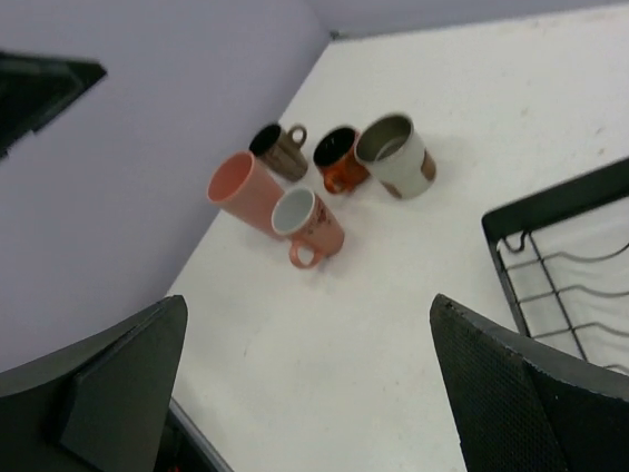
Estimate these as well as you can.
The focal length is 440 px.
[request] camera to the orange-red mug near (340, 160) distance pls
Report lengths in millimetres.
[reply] 583 mm
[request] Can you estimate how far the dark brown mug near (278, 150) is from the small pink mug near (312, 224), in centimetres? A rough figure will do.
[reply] 18 cm
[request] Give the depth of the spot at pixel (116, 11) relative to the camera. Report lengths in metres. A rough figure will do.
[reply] 0.67 m
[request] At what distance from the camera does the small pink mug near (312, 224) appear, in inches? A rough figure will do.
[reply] 21 in
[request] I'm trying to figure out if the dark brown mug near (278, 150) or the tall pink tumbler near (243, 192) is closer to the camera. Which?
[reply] The tall pink tumbler
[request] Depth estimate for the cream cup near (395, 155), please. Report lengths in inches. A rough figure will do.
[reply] 19 in
